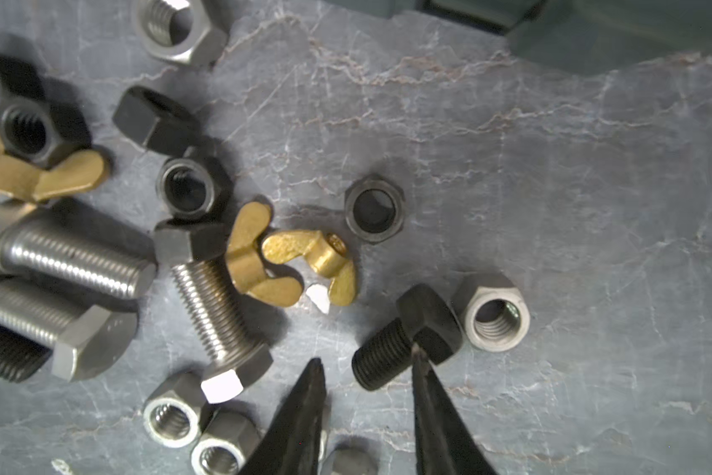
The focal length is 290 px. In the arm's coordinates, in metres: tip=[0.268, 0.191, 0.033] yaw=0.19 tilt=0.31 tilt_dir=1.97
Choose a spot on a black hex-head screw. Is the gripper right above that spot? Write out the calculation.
Black hex-head screw: at (376, 365)
Spot straight below the gripper: (375, 358)
Offset right in the picture: about 0.001 m
Offset up in the picture: about -0.002 m
Picture right, in the arm's axes = (cos(yaw), sin(yaw)) = (cos(0.19), sin(0.19)) = (0.982, 0.189)
Picture up, in the arm's axes = (-sin(yaw), cos(yaw)) = (-0.189, 0.982)
Move = offset right * picture right + offset up * picture up = 0.001 * (0.982, 0.189) + (-0.002) * (-0.189, 0.982) = (0.001, -0.002) m
Goal = tip + move = (0.268, 0.191) + (0.001, -0.002) = (0.269, 0.189) m
Distance to move = sqrt(0.001^2 + (-0.002)^2) = 0.002 m
Lined up (within 0.02 m)? 0.002 < 0.02, so yes
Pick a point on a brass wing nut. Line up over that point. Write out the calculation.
Brass wing nut: at (323, 250)
Spot straight below the gripper: (375, 358)
Offset right in the picture: about -0.018 m
Offset up in the picture: about 0.038 m
Picture right, in the arm's axes = (cos(yaw), sin(yaw)) = (cos(0.19), sin(0.19)) = (0.982, 0.189)
Picture up, in the arm's axes = (-sin(yaw), cos(yaw)) = (-0.189, 0.982)
Move = offset right * picture right + offset up * picture up = -0.018 * (0.982, 0.189) + 0.038 * (-0.189, 0.982) = (-0.025, 0.034) m
Goal = tip + move = (0.268, 0.191) + (-0.025, 0.034) = (0.243, 0.225) m
Distance to move = sqrt((-0.025)^2 + 0.034^2) = 0.042 m
Lined up to begin with (within 0.02 m)? 0.042 >= 0.02, so no
